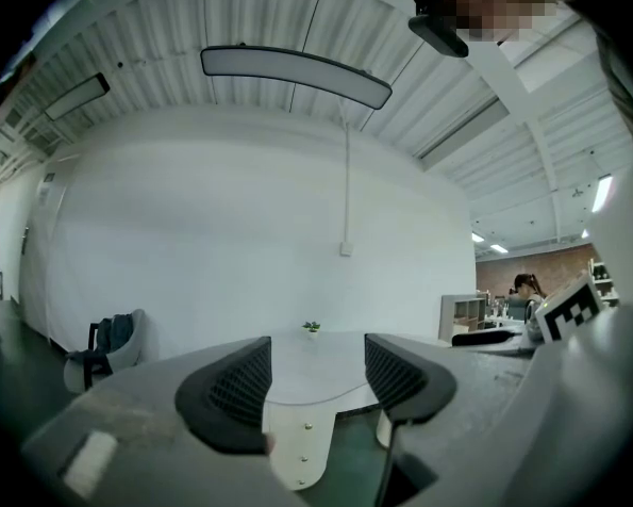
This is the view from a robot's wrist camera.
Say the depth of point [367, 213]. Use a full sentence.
Measured from the camera, point [367, 213] is 46.9 in away.
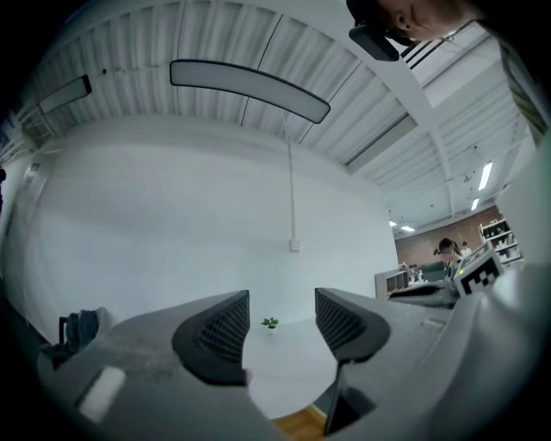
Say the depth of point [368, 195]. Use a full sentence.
Measured from the camera, point [368, 195] is 69.2 in away.
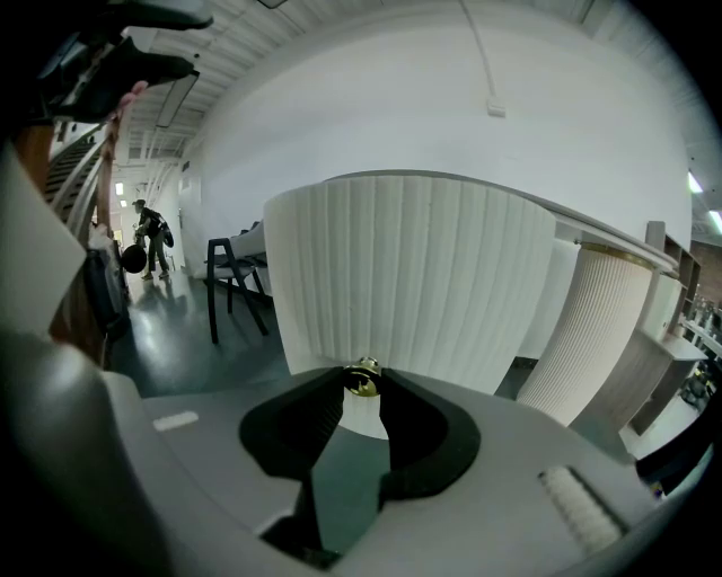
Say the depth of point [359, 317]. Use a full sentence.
Measured from the camera, point [359, 317] is 4.2 in away.
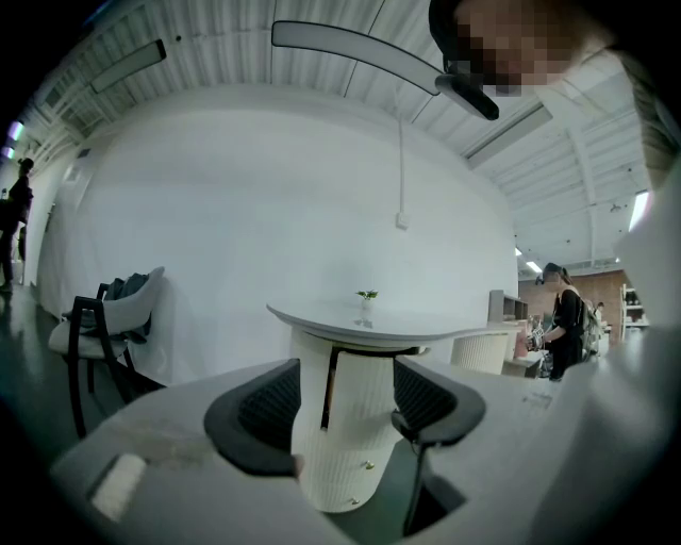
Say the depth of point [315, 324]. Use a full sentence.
Measured from the camera, point [315, 324] is 9.0 in away.
